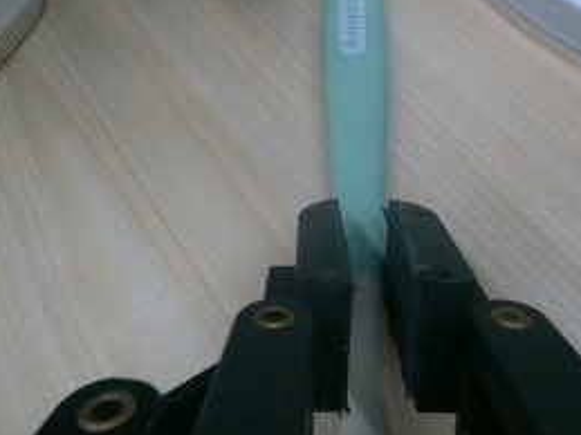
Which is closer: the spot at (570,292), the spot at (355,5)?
The spot at (570,292)
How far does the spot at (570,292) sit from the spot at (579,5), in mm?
~75 millimetres
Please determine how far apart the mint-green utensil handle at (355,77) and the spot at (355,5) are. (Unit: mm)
~29 millimetres
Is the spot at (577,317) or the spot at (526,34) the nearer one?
The spot at (577,317)
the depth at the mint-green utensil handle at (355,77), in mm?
~116 millimetres
